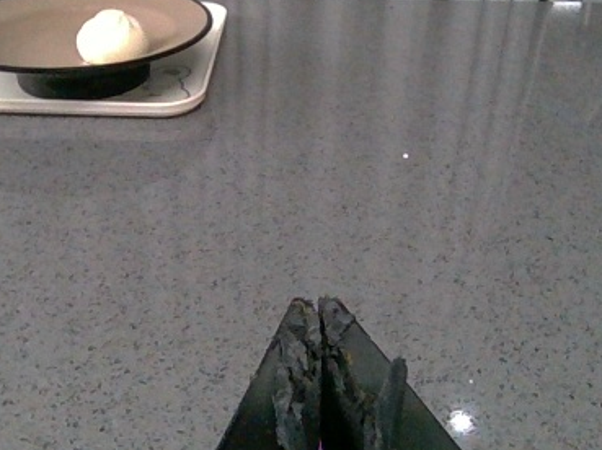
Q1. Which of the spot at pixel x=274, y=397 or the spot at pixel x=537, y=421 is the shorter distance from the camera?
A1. The spot at pixel x=274, y=397.

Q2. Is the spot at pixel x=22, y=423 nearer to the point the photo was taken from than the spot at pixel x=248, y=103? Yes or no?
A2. Yes.

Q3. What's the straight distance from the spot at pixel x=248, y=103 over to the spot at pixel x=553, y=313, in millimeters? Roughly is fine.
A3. 289 mm.

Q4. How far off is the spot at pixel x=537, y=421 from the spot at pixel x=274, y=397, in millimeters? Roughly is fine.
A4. 232 mm.

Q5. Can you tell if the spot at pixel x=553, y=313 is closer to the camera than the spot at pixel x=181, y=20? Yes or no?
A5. Yes.

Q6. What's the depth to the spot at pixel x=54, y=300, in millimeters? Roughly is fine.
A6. 320 mm.

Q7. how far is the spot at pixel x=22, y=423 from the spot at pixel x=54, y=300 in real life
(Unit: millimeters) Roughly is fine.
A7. 73 mm.

